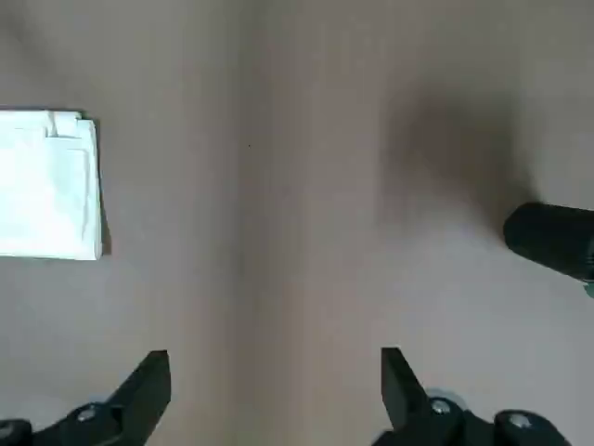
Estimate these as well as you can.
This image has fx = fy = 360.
distance from camera to point <96, 308> in centimetres?
=> approximately 65.5 centimetres
Point <364, 212> is how far from point <96, 308> in centimetres?
=> approximately 51.6 centimetres
What's the depth to point <539, 374> in centimetres?
=> approximately 65.2 centimetres
What's the 3D distance point <415, 66> to point <510, 230> in centimetres?
=> approximately 31.5 centimetres
What's the camera's distance to point <316, 228> in centimetres?
=> approximately 62.4 centimetres
What's the range from the camera to point <415, 66> in centimetres?
=> approximately 58.0 centimetres
What's the 3D distance point <419, 260> to point <316, 228> in centimetres?
=> approximately 18.9 centimetres
